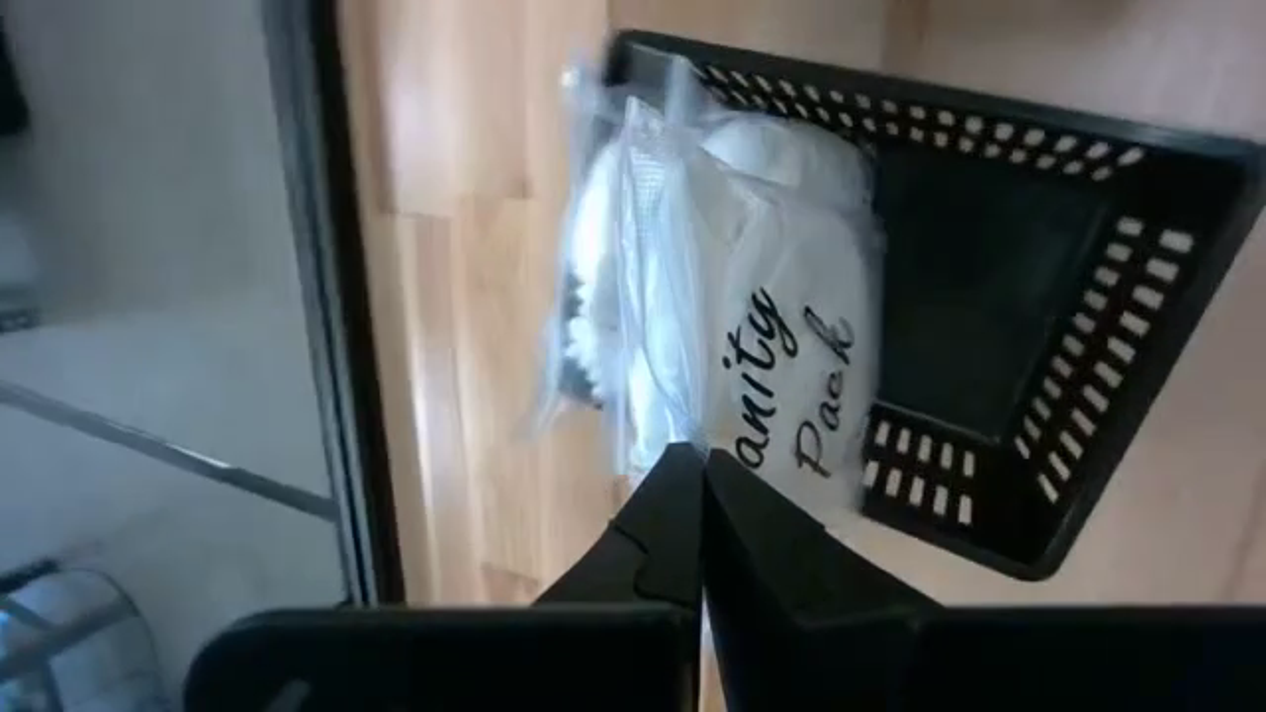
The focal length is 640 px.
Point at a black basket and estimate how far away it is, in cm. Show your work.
Location: (1071, 216)
Edges: (865, 513), (943, 87)
Size in pixels = √((943 − 865)² + (513 − 87)²) = 433 px
Actual size ≈ 11.6 cm
Distance from the camera = focal length × actual size ÷ size in pixels = 640 × 11.6 ÷ 433 = 17.1 cm
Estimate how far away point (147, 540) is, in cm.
223.8
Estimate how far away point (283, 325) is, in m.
1.684
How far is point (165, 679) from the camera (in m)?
2.457
